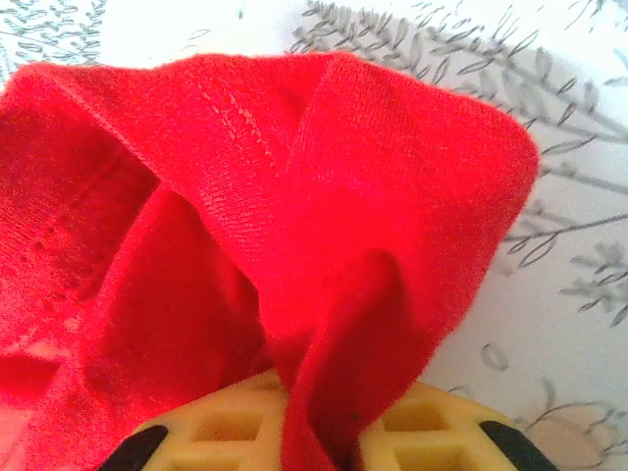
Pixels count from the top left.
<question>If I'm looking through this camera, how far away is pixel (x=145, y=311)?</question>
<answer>9 centimetres</answer>
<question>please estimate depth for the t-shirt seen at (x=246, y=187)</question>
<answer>7 centimetres</answer>
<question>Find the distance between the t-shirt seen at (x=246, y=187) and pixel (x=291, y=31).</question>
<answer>6 centimetres</answer>
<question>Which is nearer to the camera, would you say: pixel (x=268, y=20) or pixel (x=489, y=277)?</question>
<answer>pixel (x=489, y=277)</answer>
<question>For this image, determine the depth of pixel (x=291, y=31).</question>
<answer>10 centimetres</answer>
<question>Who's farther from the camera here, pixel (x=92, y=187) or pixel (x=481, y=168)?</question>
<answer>pixel (x=92, y=187)</answer>
